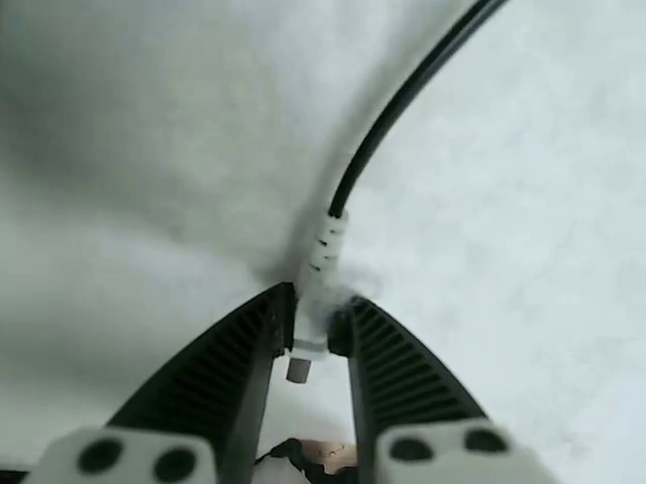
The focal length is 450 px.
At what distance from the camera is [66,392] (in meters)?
0.168

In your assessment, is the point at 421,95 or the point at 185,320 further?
the point at 185,320

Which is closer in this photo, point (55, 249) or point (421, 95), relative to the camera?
point (421, 95)

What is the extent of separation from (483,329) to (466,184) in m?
0.055

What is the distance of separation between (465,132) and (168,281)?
90 mm

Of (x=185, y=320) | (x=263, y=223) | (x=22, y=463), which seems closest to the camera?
(x=263, y=223)

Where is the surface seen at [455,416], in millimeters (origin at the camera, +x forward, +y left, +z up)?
(85, -23, -32)

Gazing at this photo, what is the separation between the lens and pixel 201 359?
0.099m

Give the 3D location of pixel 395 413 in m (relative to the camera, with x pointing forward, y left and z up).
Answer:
(0.087, -0.012, -0.033)

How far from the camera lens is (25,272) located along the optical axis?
0.426 feet

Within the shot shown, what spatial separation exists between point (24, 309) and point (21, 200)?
43 mm

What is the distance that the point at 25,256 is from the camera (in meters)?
0.126

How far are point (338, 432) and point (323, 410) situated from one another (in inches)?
0.64

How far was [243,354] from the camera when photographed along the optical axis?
10.2 centimetres

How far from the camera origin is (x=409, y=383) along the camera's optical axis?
9.5 centimetres

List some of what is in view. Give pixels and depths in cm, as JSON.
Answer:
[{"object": "white plug", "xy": [317, 269], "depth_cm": 12.4}]

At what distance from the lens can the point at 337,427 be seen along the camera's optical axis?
0.591 feet

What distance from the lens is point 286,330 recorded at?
12.4 cm
